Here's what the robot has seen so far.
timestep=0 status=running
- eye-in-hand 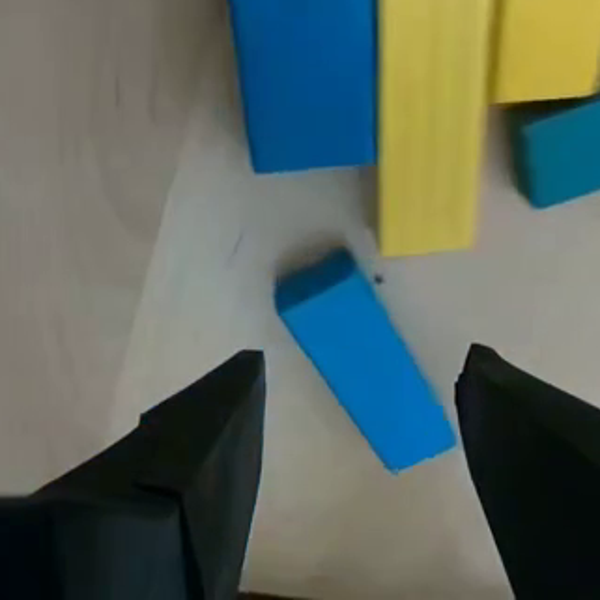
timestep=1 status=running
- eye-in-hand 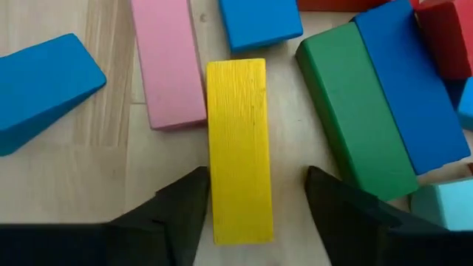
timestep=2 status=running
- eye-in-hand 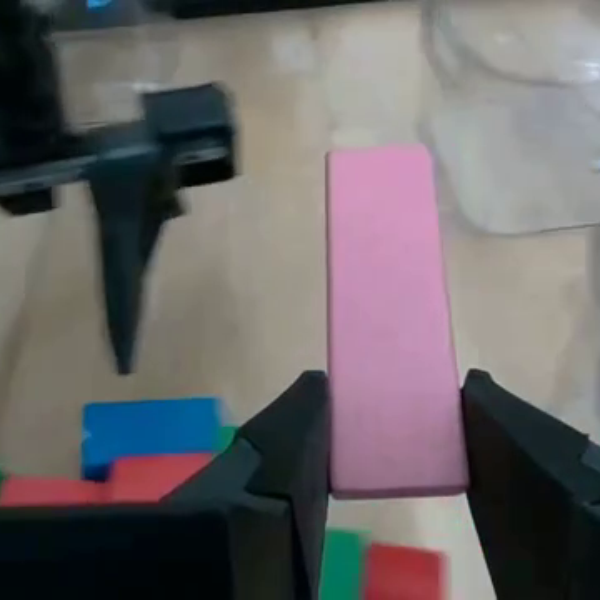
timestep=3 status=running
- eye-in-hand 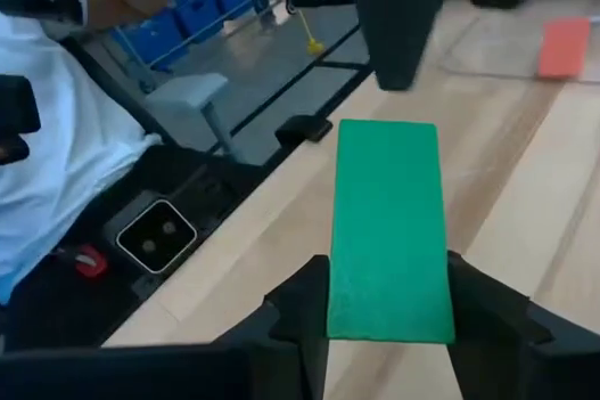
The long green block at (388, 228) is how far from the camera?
roughly 97 mm
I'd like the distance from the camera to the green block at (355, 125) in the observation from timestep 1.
roughly 100 mm
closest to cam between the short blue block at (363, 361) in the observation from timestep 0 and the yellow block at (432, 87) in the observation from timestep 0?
the yellow block
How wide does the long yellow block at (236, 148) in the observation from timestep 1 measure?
roughly 25 mm
